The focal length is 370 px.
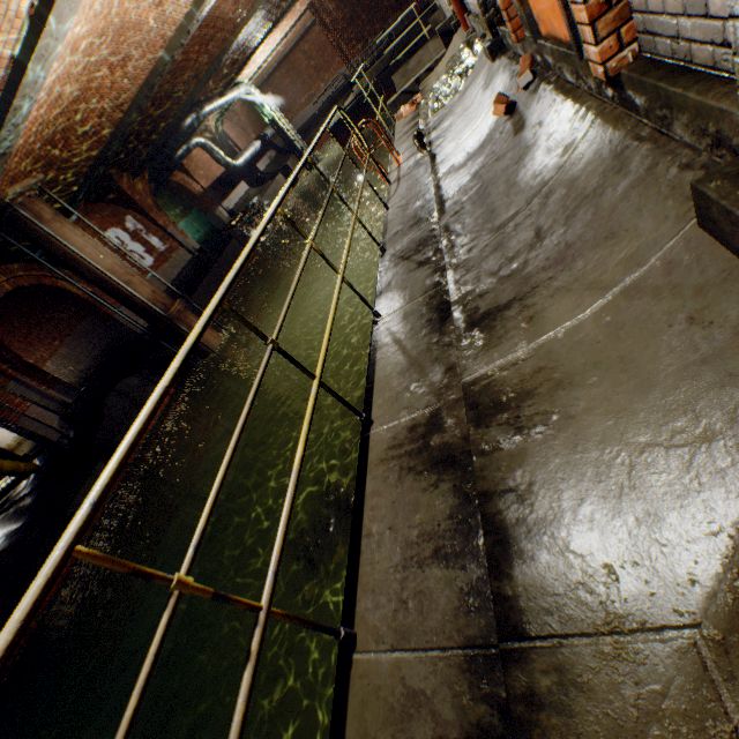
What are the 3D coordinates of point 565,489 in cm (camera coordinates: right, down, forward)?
(75, 46, 142)

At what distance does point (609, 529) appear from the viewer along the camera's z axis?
4.09 ft

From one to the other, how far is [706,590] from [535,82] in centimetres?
394

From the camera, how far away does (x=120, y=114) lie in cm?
970

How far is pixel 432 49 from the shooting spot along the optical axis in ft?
39.0

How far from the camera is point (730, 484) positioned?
1.05 metres

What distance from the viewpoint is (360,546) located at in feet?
6.72

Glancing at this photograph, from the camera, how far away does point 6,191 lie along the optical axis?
8.52 m

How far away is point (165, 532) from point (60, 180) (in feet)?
33.8

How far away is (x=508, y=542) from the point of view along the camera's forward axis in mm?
1456

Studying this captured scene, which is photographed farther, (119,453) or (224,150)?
(224,150)

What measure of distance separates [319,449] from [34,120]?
10.1 meters

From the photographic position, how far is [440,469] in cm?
202

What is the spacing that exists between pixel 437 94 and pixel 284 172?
21602 mm

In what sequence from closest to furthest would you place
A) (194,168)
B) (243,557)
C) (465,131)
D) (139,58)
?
1. (465,131)
2. (139,58)
3. (243,557)
4. (194,168)

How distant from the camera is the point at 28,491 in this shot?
12.0 meters

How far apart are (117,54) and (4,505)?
610 inches

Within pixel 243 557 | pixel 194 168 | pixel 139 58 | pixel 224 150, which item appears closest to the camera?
pixel 139 58

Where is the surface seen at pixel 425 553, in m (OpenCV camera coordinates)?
(0.27, 0.89, 1.78)

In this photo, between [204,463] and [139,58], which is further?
[204,463]

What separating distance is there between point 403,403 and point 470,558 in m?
1.11

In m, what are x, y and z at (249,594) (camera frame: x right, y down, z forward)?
(-3.17, 5.95, 9.80)
